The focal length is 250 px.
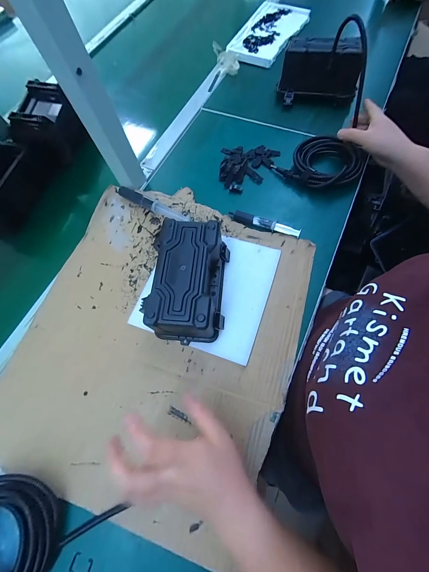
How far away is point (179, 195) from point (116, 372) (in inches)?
13.32

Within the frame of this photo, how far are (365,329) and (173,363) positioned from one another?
10.53 inches

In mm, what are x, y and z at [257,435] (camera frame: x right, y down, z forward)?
(59, 202, 342)

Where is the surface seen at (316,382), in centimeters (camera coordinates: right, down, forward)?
(11.0, 10.2, 26.4)

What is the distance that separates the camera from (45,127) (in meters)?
0.492

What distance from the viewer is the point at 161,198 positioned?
0.488 m

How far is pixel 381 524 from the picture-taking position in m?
0.176

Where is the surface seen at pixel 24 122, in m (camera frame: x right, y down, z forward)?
(-0.369, -0.321, 0.480)

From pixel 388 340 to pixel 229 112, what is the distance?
57.0cm

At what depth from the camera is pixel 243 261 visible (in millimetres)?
423

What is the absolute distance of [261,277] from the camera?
41.0 cm

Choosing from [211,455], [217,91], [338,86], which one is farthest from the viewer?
[217,91]

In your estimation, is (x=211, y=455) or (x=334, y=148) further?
(x=334, y=148)

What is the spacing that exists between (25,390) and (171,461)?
0.962ft

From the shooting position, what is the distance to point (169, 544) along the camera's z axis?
314 millimetres

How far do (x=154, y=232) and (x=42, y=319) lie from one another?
0.240 metres

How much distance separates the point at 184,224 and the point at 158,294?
0.111 m

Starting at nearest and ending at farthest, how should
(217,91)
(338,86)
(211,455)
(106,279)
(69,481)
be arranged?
(211,455), (69,481), (106,279), (338,86), (217,91)

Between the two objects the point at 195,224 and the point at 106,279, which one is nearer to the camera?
the point at 195,224

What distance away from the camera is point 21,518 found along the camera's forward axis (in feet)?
1.042

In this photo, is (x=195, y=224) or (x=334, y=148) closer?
(x=195, y=224)

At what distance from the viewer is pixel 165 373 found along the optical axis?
38.2 cm

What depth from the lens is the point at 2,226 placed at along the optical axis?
0.533 metres
